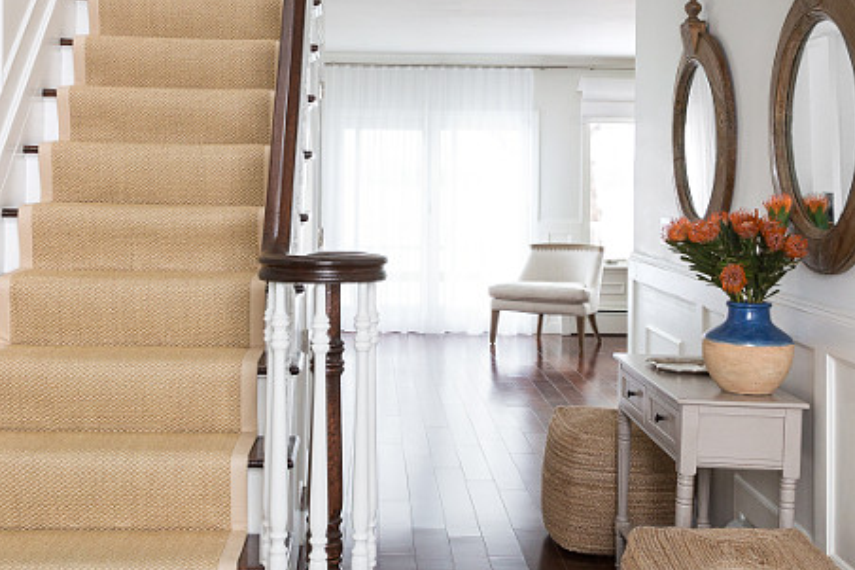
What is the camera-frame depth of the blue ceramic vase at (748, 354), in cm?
321.9
